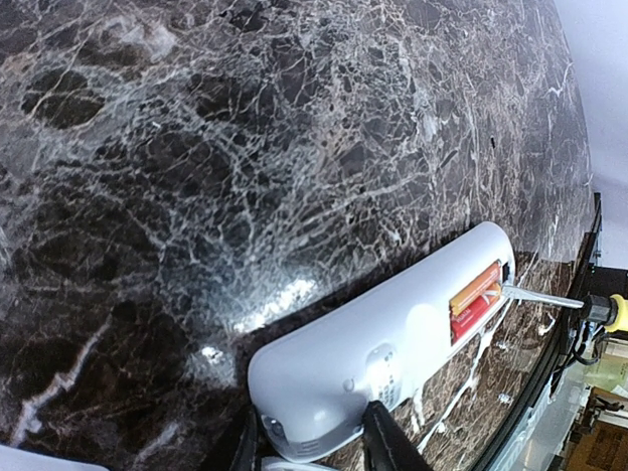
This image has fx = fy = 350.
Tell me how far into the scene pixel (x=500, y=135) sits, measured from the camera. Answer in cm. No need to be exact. Around 18 cm
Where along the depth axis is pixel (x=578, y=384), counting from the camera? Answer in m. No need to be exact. Around 0.51 m
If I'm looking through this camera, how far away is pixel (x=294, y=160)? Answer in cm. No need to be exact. Around 10 cm
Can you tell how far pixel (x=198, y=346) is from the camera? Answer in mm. Around 86 mm
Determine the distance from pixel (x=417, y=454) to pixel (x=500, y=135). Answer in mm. Around 182 mm
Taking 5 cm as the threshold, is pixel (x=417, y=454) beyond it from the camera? Yes
